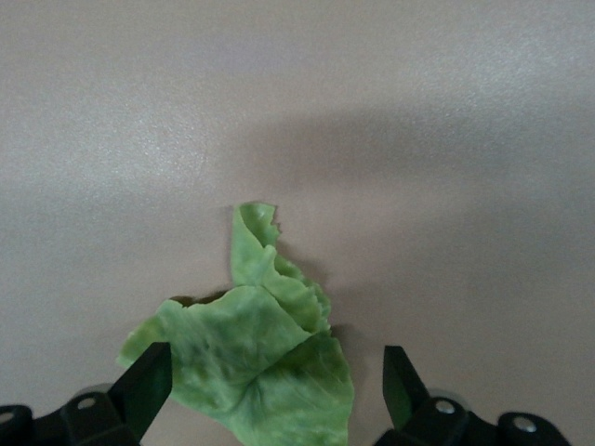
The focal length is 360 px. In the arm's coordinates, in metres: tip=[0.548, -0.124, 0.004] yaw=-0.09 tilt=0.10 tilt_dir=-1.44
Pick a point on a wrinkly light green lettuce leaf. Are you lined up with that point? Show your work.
Wrinkly light green lettuce leaf: pixel (261, 366)
Where the gripper would land: (277, 363)
Offset right in the image ≈ -0.007 m
Offset up in the image ≈ 0.002 m
Image right, in the arm's axes = (cos(yaw), sin(yaw)) = (cos(-0.09), sin(-0.09)) = (0.996, -0.090)
Image up, in the arm's axes = (-sin(yaw), cos(yaw)) = (0.090, 0.996)
Move = offset right · image right + offset up · image up = -0.007 · (0.996, -0.090) + 0.002 · (0.090, 0.996) = (-0.007, 0.003) m
New position = tip + move = (0.548, -0.124) + (-0.007, 0.003) = (0.541, -0.121) m
Distance to move = √((-0.007)² + 0.003²) = 0.008 m
Lined up (within 0.02 m)? 0.008 < 0.02, so yes
